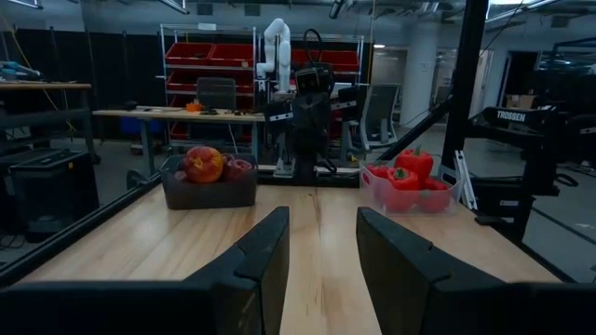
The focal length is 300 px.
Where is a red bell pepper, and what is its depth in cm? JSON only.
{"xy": [414, 159], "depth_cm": 62.9}
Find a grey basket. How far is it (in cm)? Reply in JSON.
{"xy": [220, 194], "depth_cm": 60.3}
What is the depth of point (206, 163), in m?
0.574
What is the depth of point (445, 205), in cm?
61.9
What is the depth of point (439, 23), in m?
4.348
